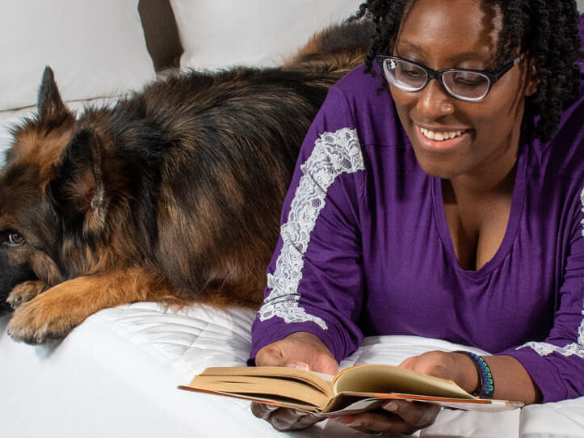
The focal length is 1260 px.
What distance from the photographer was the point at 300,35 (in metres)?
3.06

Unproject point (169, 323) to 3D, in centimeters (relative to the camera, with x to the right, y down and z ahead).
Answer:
(-17, 14, 175)

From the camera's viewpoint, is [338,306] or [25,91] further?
[25,91]

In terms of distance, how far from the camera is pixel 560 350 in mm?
1540

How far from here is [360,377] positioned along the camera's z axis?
3.96 ft

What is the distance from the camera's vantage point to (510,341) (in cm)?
170

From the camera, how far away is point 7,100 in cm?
280

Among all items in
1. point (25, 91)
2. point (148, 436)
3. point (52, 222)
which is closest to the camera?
point (148, 436)

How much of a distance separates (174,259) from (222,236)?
0.26ft

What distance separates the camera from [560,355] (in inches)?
60.0

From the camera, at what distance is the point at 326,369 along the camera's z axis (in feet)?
5.07

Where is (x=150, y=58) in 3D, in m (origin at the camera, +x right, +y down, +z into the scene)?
(-0.33, -0.38, 3.04)

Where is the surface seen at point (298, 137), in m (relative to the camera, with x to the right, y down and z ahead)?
(0.01, -0.13, 2.02)

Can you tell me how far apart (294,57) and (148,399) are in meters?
1.18

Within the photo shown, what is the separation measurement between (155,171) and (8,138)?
801 mm

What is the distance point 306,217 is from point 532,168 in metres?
0.31

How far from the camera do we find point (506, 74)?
1.51 meters

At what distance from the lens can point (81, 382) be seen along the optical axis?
5.74ft

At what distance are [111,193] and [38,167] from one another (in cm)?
12

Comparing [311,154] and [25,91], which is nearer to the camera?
[311,154]

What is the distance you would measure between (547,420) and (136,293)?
70cm

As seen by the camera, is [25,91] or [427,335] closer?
[427,335]

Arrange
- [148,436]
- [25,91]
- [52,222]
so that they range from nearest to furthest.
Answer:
[148,436] < [52,222] < [25,91]
